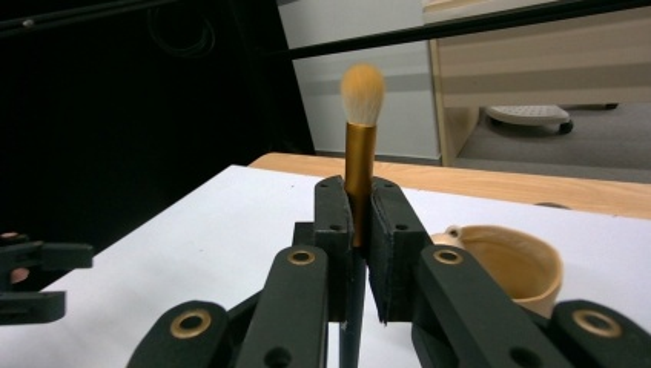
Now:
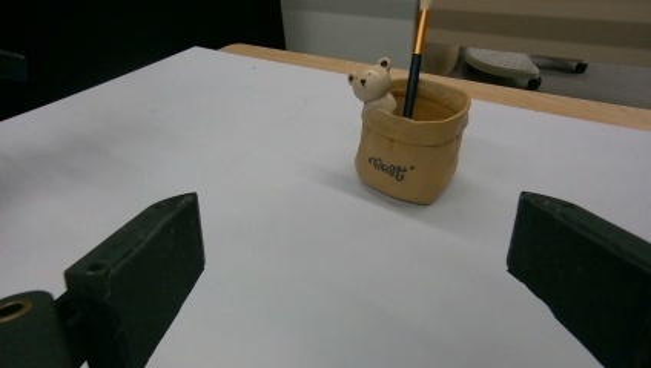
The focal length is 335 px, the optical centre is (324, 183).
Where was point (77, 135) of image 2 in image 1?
[131, 291]
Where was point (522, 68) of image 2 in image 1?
[549, 114]
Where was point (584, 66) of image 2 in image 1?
[613, 105]
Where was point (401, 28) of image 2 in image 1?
[419, 98]
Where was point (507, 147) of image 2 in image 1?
[598, 273]
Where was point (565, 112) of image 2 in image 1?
[646, 205]
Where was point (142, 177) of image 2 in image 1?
hidden
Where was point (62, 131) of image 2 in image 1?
[117, 286]
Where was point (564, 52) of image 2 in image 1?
[593, 98]
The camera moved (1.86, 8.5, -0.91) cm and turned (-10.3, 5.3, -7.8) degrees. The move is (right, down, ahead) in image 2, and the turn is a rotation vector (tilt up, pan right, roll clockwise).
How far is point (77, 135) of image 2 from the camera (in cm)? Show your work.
In image 1: (131, 291)
Lens distortion: small
With the camera's turn undone = (131, 291) rotated by (10.3, -5.3, 7.8) degrees = (86, 203)
Disparity in y = 203 - 135 = 68 px
Pixels from centre = 203 - 183 = 20 px
Depth = (focal length * move down - pixels from centre * move ahead) / disparity = (335 * 8.5 - 20 * (-0.91)) / 68 = (2847.5 - (-18.2)) / 68 = 2865.7 / 68 = 42.1 cm
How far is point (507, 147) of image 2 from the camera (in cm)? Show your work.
In image 1: (598, 273)
Lens distortion: small
With the camera's turn undone = (598, 273) rotated by (10.3, -5.3, 7.8) degrees = (532, 238)
Disparity in y = 238 - 147 = 91 px
Pixels from centre = 238 - 183 = 55 px
Depth = (focal length * move down - pixels from centre * move ahead) / disparity = (335 * 8.5 - 55 * (-0.91)) / 91 = (2847.5 - (-50.05)) / 91 = 2897.55 / 91 = 31.8 cm
